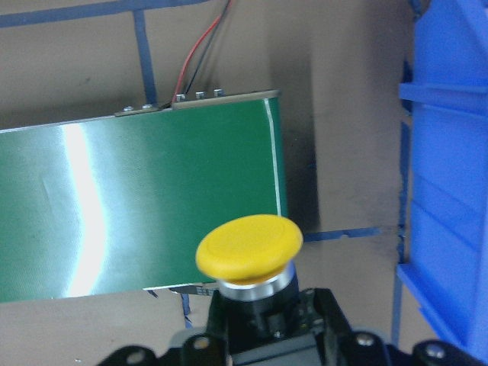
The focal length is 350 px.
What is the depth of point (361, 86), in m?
0.330
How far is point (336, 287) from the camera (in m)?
0.396
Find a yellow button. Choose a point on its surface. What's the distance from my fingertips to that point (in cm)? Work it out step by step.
Where the fingertips would meet: pixel (271, 310), depth ≈ 16.0 cm
Yellow button: pixel (252, 248), depth ≈ 13.3 cm
Ahead = object depth − fingertip depth = 13.3 − 16.0 = -2.7 cm
Right of the fingertips ≈ -0.9 cm
Down from the fingertips ≈ -3.3 cm
Straight-line distance = √(ahead² + right² + down²) = √((-2.7)² + (-0.9)² + (-3.3)²) = 4.4 cm
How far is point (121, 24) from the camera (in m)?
0.312
